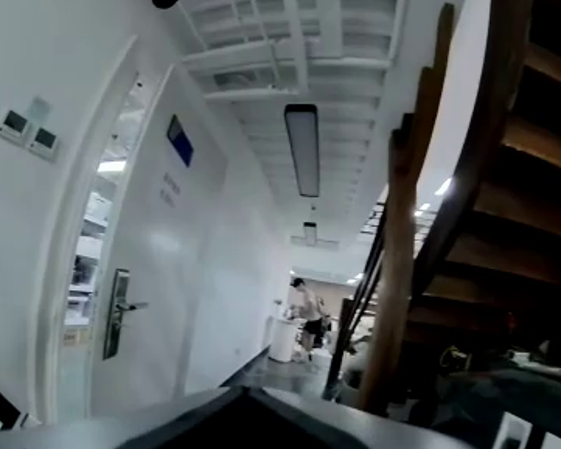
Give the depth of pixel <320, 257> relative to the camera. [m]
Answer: 4.79 meters.
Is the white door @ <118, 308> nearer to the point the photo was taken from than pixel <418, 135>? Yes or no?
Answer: Yes.
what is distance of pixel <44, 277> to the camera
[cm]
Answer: 52 centimeters.
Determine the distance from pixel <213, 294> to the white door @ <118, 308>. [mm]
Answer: 1091 millimeters.
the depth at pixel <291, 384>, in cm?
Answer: 253 centimeters.
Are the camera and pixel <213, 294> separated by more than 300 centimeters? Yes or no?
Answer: No.
